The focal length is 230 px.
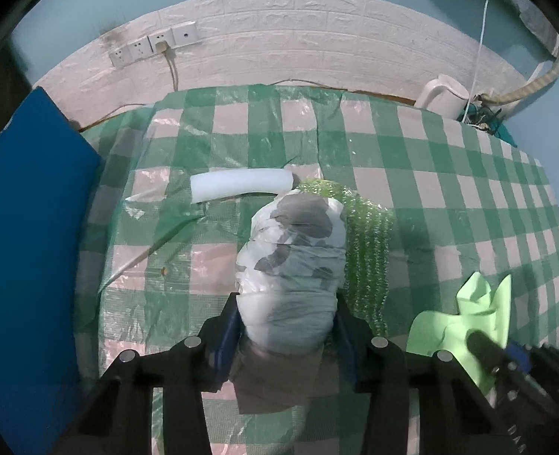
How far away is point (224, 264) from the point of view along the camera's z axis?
138mm

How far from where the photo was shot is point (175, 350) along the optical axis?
66mm

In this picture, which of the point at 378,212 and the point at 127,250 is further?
the point at 378,212

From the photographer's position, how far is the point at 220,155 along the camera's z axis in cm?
16.7

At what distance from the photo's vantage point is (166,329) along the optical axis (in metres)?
0.117

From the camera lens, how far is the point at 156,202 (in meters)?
0.142

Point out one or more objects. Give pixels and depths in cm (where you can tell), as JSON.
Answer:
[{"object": "green checked tablecloth", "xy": [453, 196], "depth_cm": 17.0}, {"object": "white kettle", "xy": [442, 96], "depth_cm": 47.7}, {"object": "blue board", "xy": [32, 230]}, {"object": "white foam tube", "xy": [241, 184], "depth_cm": 15.0}, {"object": "green sparkly roll", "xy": [367, 248], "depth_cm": 14.3}]

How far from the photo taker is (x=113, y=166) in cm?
16.2

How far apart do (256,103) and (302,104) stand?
1.61 inches

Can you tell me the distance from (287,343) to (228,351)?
24 millimetres

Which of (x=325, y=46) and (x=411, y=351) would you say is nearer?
(x=411, y=351)

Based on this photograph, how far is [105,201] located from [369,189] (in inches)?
8.43

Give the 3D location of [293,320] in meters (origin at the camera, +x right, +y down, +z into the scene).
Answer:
(0.006, 0.036, 0.085)

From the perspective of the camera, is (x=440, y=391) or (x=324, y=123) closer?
(x=440, y=391)

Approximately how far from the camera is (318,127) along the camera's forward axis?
179 millimetres

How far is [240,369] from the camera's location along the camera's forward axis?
87mm

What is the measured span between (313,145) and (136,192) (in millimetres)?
140

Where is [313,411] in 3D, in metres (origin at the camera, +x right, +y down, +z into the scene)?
(0.021, 0.114, 0.108)
